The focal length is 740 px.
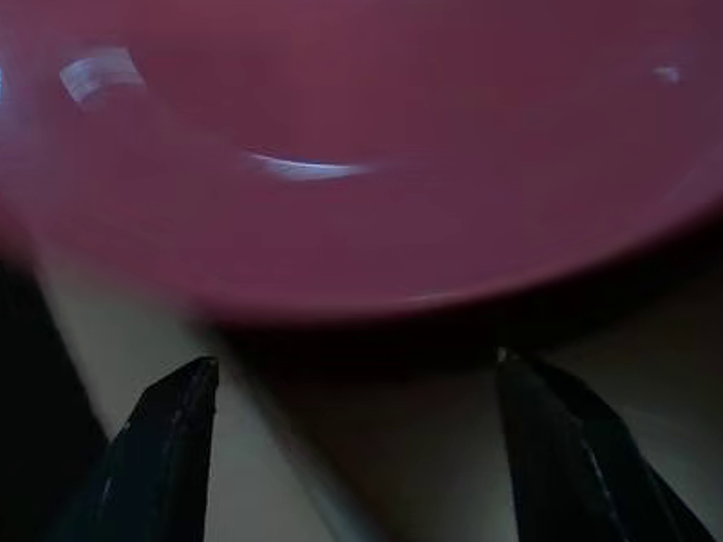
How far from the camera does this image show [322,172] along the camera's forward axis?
159mm

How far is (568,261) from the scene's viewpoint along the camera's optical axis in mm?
118

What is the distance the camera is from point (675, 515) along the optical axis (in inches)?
3.06

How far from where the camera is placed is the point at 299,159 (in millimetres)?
176

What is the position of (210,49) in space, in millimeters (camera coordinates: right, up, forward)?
(-37, 55, 183)

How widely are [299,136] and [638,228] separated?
0.087 meters

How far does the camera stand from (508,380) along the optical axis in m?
0.122

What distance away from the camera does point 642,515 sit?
0.247 ft

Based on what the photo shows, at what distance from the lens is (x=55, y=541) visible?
73 mm

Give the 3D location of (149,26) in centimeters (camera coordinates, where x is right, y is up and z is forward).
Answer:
(-5.2, 6.0, 17.9)

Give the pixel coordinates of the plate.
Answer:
(364, 71)

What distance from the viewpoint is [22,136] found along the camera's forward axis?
0.575ft

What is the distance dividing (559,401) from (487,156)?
64mm

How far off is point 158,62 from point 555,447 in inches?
5.33

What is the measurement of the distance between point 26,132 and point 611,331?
13.9 cm
